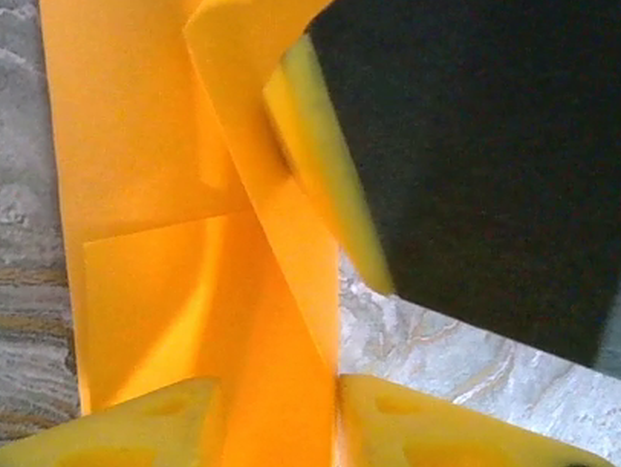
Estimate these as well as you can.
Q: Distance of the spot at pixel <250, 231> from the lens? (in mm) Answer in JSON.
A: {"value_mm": 113}
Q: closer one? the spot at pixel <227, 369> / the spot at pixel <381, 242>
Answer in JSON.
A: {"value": "spot at pixel <381, 242>"}
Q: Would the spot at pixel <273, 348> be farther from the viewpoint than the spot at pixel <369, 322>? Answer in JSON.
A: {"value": false}
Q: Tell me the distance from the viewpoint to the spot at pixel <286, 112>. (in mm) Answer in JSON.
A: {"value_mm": 76}
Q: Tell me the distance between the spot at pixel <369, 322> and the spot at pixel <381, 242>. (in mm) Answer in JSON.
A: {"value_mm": 65}
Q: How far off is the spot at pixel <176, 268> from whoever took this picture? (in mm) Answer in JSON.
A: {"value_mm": 103}
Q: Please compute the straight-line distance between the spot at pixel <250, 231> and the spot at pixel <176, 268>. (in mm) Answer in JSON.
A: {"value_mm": 17}
